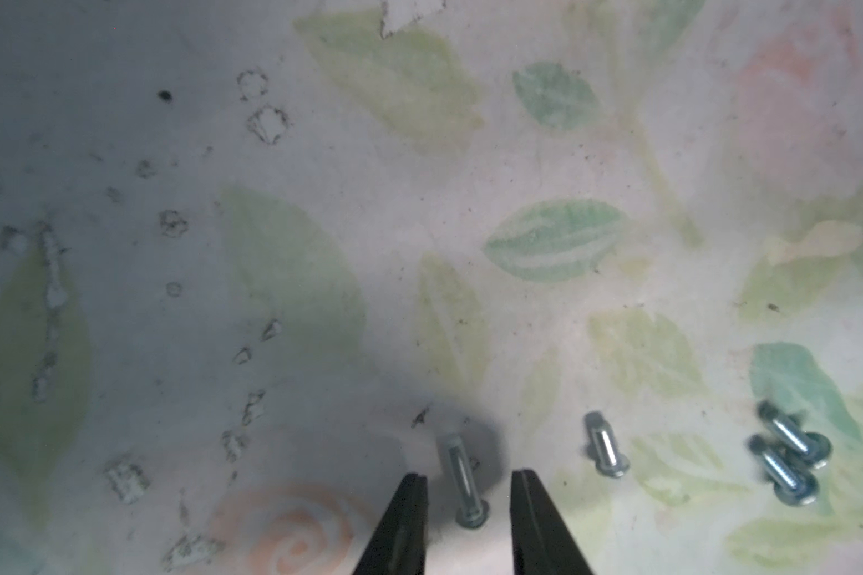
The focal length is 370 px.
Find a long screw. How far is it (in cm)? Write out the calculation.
Location: (472, 513)
Edges: (454, 434), (476, 528)
Size in the image = √((476 − 454)² + (528 − 434)²) = 97 px
Physical size ≈ 2.7 cm
Depth = focal length × physical size ÷ size in the image = 370 × 2.7 ÷ 97 = 10.3 cm
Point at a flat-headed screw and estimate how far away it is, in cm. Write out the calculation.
Location: (613, 462)
Edges: (586, 414), (619, 477)
Size in the image = √((619 − 586)² + (477 − 414)²) = 71 px
Physical size ≈ 2.1 cm
Depth = focal length × physical size ÷ size in the image = 370 × 2.1 ÷ 71 = 10.9 cm
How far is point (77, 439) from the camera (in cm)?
9.2
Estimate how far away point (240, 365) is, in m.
0.094
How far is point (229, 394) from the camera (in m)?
0.094
